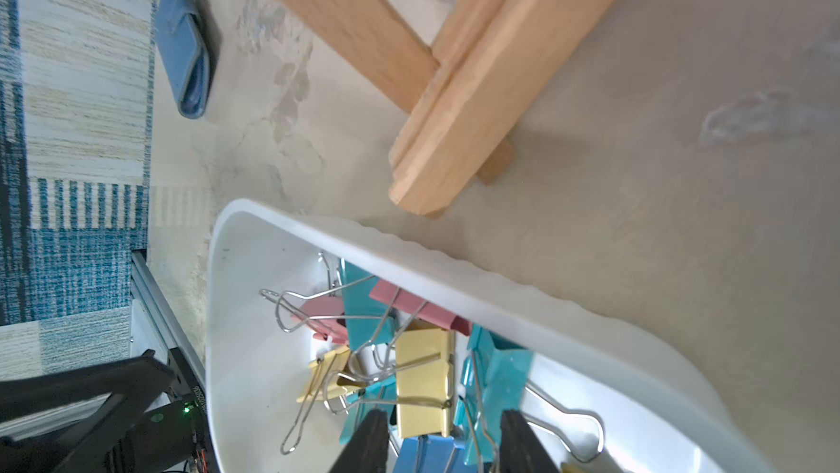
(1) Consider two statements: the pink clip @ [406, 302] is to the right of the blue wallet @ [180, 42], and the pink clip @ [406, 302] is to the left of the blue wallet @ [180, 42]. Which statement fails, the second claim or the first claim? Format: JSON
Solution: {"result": "the second claim"}
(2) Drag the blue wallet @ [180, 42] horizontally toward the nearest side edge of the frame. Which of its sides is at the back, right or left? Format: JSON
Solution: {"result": "right"}
